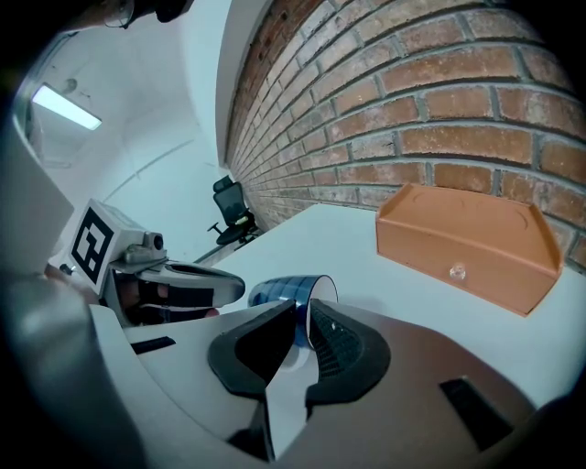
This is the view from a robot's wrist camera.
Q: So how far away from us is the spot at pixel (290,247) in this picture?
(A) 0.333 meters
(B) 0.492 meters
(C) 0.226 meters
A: A
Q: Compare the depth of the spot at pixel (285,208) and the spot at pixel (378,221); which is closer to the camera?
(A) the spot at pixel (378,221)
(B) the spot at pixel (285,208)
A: A
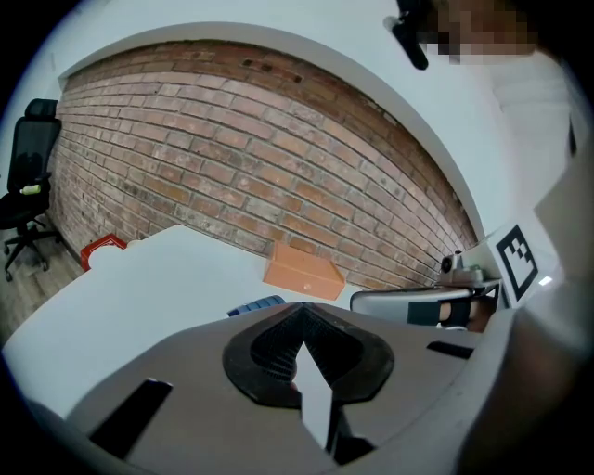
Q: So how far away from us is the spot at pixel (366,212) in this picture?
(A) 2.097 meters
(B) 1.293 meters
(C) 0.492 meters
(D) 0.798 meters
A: C
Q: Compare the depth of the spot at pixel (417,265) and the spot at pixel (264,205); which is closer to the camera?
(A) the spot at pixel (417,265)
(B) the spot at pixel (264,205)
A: B
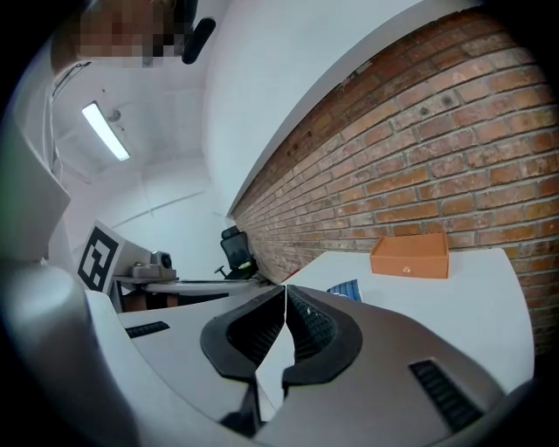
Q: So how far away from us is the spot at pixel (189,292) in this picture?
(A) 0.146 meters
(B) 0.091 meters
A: B
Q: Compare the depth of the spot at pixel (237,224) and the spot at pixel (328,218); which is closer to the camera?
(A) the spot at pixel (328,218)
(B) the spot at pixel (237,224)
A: A
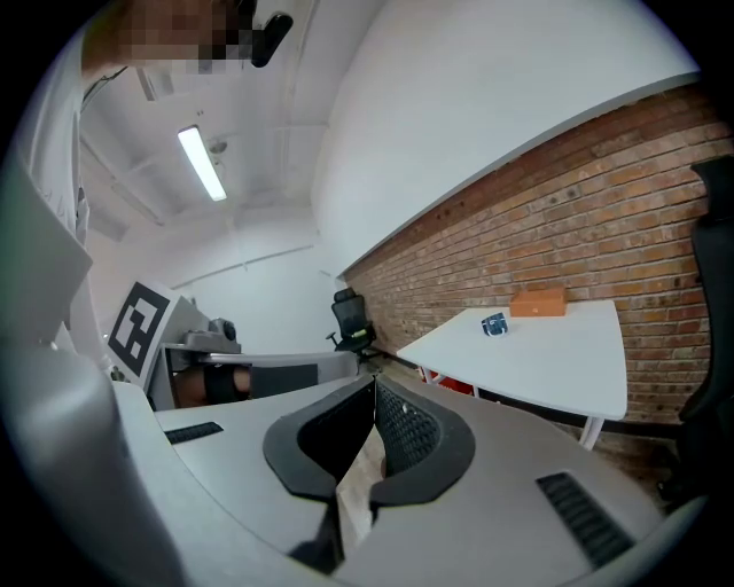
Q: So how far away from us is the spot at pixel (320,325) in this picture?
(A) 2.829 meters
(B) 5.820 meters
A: A
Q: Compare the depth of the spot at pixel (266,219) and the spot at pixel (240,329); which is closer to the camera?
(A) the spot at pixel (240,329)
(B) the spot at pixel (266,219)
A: A
